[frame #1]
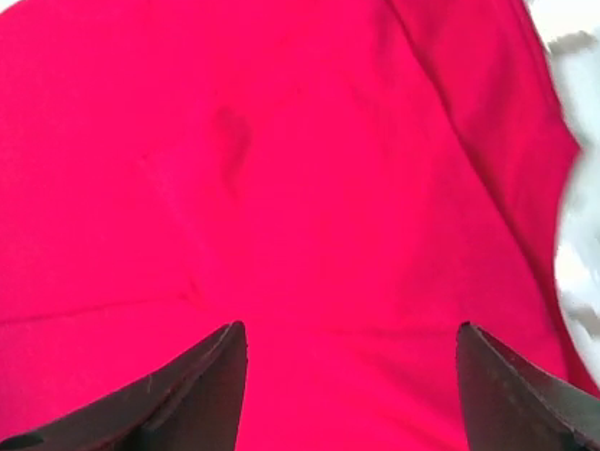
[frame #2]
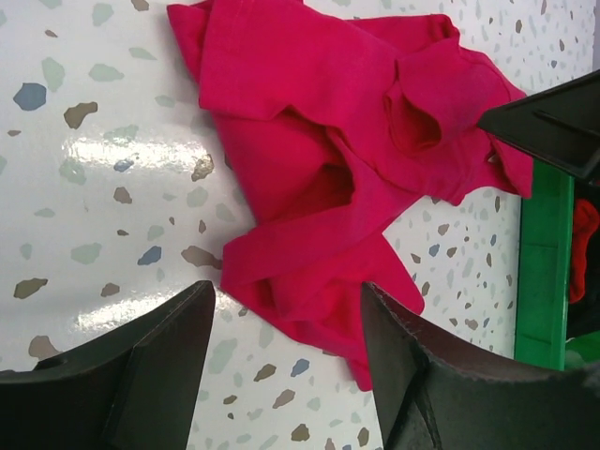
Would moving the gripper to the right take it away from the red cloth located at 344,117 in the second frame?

No

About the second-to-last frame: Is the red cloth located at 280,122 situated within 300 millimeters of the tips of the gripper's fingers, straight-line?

Yes

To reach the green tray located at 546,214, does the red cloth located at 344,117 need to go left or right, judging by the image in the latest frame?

Right

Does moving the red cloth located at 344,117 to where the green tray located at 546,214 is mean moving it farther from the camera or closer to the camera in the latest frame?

Farther

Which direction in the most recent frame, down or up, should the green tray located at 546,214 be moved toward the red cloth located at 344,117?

Up

